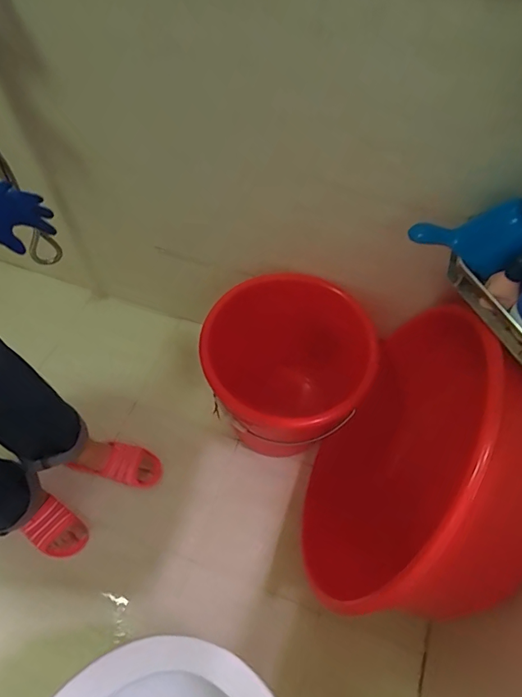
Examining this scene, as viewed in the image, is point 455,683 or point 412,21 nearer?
point 412,21

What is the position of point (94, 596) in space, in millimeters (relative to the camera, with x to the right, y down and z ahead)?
(-352, 523, 921)

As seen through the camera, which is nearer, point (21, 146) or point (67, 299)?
point (21, 146)

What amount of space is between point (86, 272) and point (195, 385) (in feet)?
1.497

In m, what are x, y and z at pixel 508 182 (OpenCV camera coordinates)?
(0.366, -0.244, 0.644)

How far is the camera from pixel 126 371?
1.200m

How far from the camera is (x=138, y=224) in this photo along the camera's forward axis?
1021mm

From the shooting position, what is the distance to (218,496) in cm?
105.6

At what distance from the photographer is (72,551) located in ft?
3.143

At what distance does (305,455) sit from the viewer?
1074 mm

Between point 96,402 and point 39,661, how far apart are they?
54.9 centimetres

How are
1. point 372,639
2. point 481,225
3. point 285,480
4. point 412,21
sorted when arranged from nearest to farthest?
point 412,21
point 481,225
point 372,639
point 285,480

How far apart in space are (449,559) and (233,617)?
49.7cm

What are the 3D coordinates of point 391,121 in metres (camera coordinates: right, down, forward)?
(0.203, -0.353, 0.678)

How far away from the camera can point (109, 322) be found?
1285mm

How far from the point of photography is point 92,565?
95.7 cm

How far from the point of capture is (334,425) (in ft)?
2.717

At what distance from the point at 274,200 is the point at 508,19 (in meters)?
0.498

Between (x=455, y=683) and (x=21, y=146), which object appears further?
(x=21, y=146)

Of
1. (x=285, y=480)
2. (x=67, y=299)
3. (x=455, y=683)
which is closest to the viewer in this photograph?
(x=455, y=683)

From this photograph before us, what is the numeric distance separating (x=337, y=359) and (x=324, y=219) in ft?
1.156

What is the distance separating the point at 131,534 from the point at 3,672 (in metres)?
0.327

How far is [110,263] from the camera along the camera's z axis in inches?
45.10
